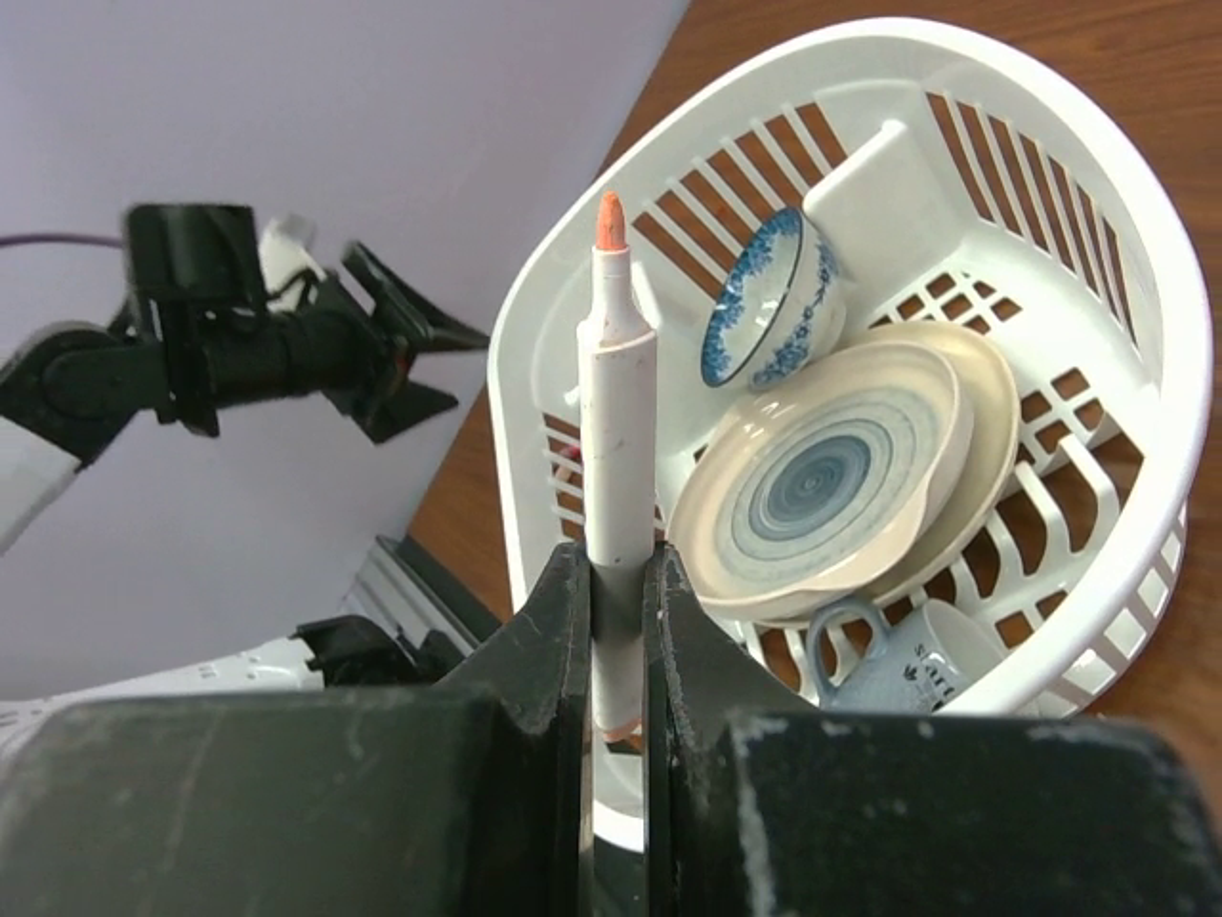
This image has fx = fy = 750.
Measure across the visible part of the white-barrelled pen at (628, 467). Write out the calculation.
Physical size ≈ 1.2 cm
Edge pixels: (583, 467), (653, 467)
Size in the image = 653 - 583 = 70 px
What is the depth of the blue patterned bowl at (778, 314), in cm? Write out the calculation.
Physical size ≈ 9.3 cm
Edge pixels: (744, 386), (819, 235)
Size in the image = √((819 - 744)² + (386 - 235)²) = 169 px
Depth = focal length × physical size / size in the image = 750 × 9.3 / 169 = 41.3 cm
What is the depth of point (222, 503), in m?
0.747
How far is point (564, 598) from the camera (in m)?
0.112
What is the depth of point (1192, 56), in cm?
42.3
